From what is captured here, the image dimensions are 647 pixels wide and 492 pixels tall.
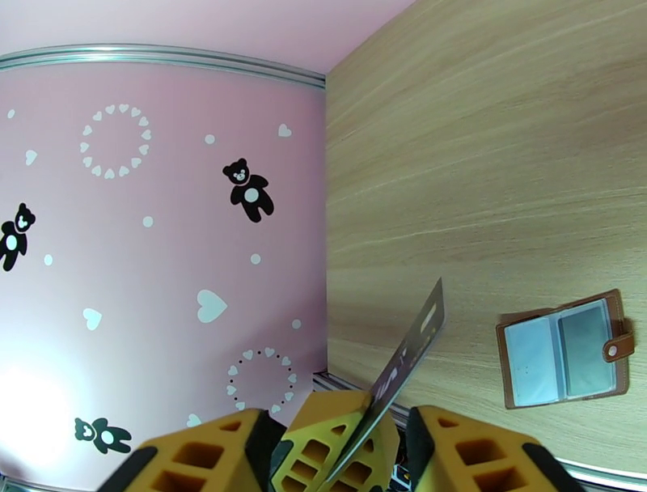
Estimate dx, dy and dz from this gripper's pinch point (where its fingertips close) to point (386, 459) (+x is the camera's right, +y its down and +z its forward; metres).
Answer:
(0.018, 0.036, 0.031)

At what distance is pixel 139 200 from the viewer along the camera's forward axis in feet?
1.97

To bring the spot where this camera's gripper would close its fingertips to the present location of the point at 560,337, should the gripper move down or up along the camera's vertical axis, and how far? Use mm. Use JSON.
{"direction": "down", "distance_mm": 36}

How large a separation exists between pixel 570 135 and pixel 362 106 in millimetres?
431

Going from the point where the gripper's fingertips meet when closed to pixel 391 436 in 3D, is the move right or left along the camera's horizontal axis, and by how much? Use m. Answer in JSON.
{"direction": "right", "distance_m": 0.021}

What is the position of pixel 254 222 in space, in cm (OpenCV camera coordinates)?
(-18.1, -7.1, 73.3)

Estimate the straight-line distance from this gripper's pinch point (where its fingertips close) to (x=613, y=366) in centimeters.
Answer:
30.6

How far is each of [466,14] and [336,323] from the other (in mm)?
624

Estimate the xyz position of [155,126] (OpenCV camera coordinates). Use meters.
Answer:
(-0.390, -0.274, 0.614)

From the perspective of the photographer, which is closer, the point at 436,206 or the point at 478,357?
the point at 478,357

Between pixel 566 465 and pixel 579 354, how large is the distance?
140 millimetres

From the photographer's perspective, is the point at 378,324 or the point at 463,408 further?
the point at 378,324

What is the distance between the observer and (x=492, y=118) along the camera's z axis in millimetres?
372

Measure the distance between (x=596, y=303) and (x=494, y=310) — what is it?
13.9 cm

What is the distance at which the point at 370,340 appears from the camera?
0.59m

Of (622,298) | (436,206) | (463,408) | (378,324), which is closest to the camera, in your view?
(622,298)

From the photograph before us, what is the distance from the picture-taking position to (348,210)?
66.1 centimetres

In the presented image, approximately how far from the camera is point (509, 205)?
361mm

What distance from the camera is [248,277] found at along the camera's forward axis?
28.36 inches

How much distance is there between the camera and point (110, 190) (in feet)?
1.86

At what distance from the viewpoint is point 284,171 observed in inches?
30.39

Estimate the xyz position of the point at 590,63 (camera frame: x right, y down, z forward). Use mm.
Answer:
(278, -209, 238)

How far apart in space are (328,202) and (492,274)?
0.43 metres

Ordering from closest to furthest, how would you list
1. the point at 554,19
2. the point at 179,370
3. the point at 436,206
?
the point at 554,19
the point at 436,206
the point at 179,370

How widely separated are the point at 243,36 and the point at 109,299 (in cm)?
61.6

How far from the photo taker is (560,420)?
27.7 centimetres

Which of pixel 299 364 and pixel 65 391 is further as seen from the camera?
pixel 299 364
